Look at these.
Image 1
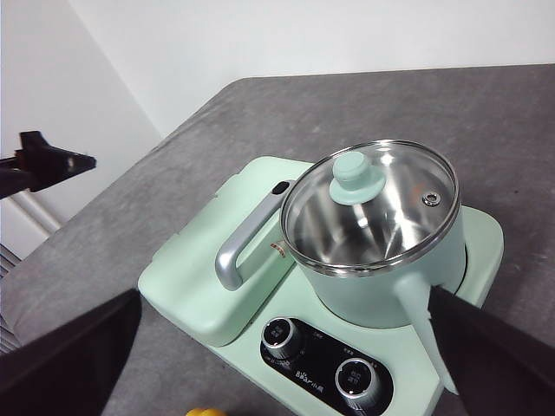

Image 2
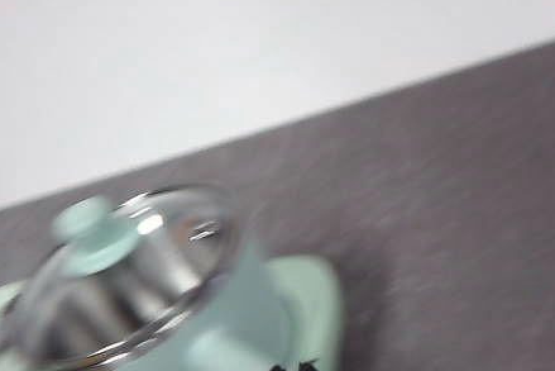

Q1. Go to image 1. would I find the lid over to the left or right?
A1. Right.

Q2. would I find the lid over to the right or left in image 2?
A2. Left.

